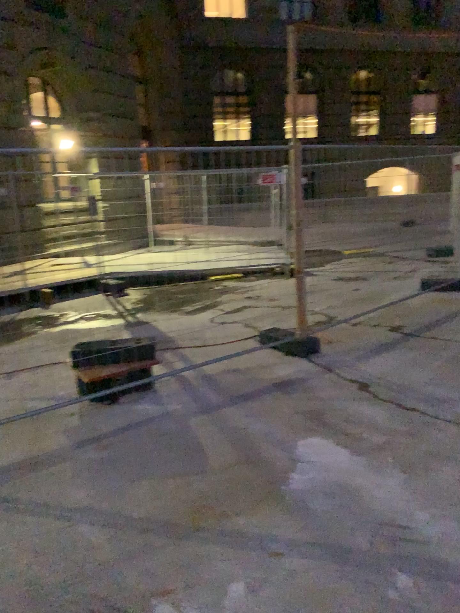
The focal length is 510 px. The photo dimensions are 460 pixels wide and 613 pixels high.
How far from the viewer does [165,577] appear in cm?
217

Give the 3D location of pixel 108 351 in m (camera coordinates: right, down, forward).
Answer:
(-1.01, 0.44, 4.23)

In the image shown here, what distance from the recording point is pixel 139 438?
3420 millimetres

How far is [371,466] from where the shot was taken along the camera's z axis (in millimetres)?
2918

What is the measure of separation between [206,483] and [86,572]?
819 mm

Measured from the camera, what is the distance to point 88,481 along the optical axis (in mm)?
2941

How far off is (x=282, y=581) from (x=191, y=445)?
130 centimetres

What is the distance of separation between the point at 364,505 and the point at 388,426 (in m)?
0.92

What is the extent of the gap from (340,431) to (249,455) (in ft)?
2.18

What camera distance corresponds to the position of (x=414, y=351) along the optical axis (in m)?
4.77

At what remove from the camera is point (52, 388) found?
4.29 m

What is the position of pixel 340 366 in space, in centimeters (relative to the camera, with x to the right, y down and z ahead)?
(99, 60, 455)

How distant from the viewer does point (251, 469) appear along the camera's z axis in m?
2.98

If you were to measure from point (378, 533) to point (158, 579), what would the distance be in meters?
1.02

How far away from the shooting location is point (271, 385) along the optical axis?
13.8ft

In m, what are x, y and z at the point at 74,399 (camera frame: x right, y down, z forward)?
(-1.24, 0.80, 4.08)

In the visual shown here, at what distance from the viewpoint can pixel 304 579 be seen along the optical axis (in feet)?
6.91
